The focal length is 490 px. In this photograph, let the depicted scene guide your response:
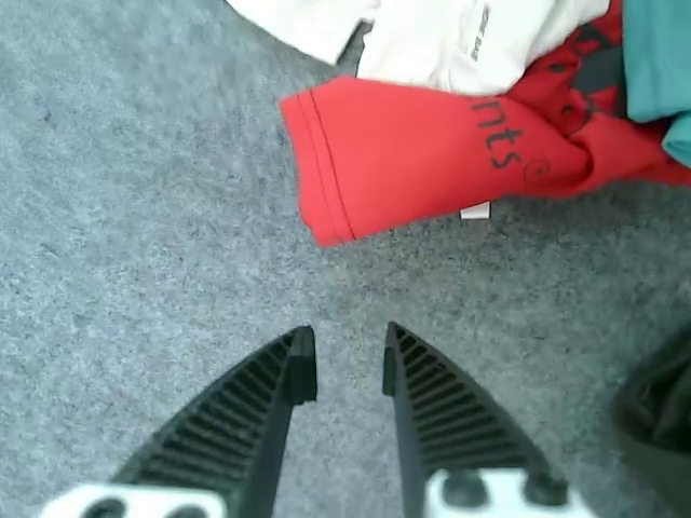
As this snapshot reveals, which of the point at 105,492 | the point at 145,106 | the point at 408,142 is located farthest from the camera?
the point at 145,106

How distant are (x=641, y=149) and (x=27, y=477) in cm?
36.0

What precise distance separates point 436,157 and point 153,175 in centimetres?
15.0

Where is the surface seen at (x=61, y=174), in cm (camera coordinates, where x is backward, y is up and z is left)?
(-26.0, 4.6, 15.0)

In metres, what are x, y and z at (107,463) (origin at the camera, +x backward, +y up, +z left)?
(-0.275, -0.114, 0.133)

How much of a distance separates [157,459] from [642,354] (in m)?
0.251

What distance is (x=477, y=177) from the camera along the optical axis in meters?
0.199

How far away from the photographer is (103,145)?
257 mm

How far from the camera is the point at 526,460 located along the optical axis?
83mm

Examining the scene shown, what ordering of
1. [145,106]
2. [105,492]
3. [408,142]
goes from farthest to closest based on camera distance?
[145,106] > [408,142] > [105,492]

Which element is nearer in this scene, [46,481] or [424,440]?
[424,440]

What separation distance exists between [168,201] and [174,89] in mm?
58

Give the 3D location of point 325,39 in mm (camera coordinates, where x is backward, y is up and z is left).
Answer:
(-238, 108, 9)

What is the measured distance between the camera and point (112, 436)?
0.896 feet

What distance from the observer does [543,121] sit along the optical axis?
0.209 metres

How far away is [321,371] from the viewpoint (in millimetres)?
263

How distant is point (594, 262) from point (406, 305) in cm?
9.8

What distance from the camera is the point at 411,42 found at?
0.710 feet

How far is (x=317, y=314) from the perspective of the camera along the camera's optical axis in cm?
26.0

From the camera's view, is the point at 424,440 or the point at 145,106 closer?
the point at 424,440

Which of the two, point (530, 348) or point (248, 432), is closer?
point (248, 432)

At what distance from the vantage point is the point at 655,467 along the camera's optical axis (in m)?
0.242

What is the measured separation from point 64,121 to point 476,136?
21.1 centimetres
